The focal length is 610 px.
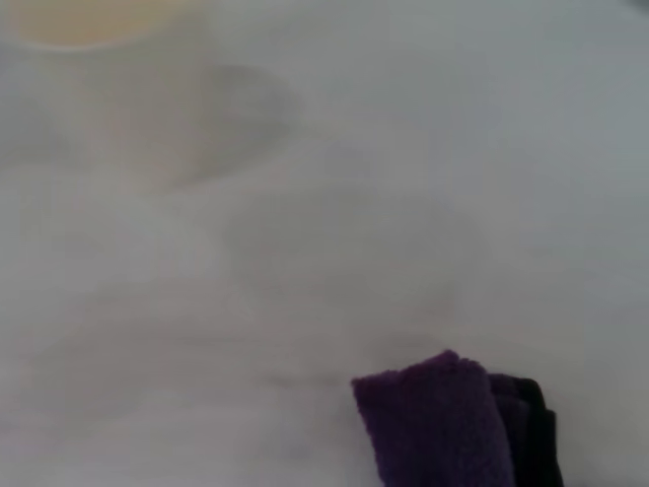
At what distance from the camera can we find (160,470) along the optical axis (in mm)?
204

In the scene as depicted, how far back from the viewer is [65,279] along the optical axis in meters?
0.237

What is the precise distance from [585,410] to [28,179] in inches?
9.31

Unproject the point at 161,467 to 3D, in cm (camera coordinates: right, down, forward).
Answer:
(-5.6, 7.3, 20.5)

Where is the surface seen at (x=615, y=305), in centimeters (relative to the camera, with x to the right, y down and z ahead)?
(10.9, 2.3, 23.7)

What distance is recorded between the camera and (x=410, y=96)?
0.282 meters

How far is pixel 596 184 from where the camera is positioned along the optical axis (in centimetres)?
26.2

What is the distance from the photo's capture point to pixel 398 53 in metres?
0.295

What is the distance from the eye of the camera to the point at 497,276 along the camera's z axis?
0.791ft

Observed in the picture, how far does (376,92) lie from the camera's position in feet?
0.926

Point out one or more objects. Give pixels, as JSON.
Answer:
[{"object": "rag", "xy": [438, 425]}, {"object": "cup", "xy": [96, 51]}]

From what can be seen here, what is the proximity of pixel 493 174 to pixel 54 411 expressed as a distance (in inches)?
7.59

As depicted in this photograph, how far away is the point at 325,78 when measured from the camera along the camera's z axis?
28.6cm

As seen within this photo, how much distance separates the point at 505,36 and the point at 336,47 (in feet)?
0.272

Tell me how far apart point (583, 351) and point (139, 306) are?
0.166m
